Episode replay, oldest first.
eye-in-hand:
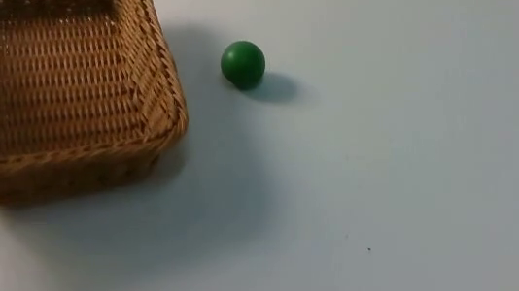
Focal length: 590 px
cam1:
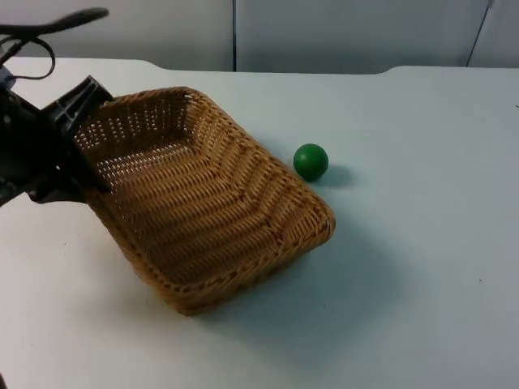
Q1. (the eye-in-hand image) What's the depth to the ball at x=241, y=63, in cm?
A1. ~56.1 cm

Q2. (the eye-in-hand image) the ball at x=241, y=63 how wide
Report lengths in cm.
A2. ~4.6 cm

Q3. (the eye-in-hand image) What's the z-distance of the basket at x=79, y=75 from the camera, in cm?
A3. ~57.6 cm

